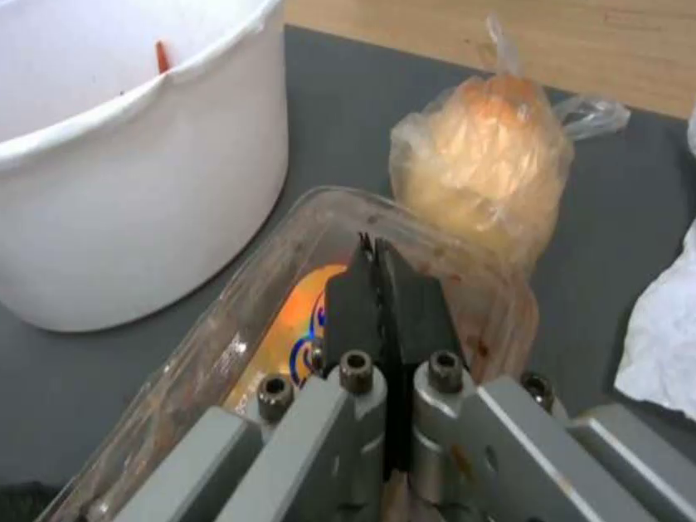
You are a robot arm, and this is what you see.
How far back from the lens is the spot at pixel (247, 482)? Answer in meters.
0.06 meters

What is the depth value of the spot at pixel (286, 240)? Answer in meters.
0.22 meters

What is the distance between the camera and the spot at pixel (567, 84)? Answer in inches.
12 inches

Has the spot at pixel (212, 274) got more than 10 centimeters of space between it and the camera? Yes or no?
yes

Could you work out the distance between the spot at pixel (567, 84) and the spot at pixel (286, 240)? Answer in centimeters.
23 centimeters

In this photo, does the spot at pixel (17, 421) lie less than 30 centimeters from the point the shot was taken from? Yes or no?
yes

